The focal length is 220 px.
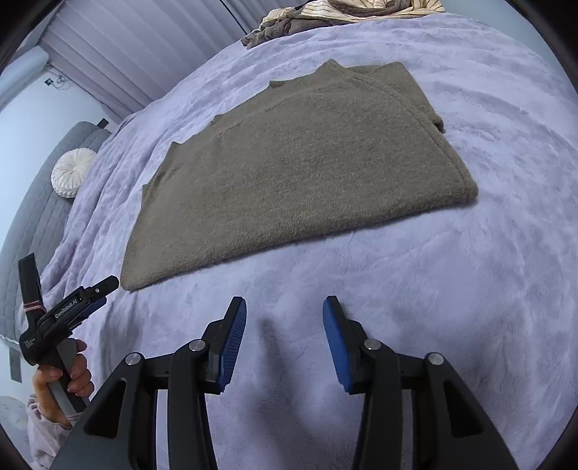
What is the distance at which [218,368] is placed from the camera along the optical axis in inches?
2.67

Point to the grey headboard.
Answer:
(32, 216)

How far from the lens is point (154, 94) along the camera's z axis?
1383 mm

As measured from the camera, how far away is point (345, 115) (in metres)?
0.190

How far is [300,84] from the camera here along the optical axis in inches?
10.31

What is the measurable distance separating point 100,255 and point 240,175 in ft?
1.607

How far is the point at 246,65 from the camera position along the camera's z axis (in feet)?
1.477

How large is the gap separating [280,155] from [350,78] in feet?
0.536

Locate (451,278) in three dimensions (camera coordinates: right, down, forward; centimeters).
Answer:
(9.2, 1.8, 9.5)

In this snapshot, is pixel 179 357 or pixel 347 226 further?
pixel 347 226

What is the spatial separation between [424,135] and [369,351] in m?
0.161

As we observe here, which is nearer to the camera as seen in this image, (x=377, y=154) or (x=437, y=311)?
(x=437, y=311)

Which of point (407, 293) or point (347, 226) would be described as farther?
point (347, 226)

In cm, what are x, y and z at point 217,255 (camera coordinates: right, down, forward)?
(-5.6, 0.8, 18.3)

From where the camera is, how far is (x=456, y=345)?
3.10 inches

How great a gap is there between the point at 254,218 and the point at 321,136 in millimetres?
100

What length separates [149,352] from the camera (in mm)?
188

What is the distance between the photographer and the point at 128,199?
1.393ft
